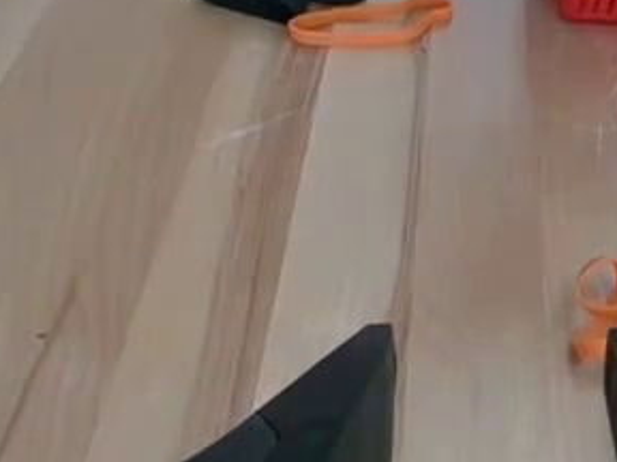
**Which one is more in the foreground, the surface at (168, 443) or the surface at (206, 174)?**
The surface at (168, 443)

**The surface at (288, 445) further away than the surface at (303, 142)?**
No

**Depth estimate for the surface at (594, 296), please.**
~232 mm

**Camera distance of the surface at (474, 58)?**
~316 mm

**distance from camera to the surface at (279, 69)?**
~323 mm

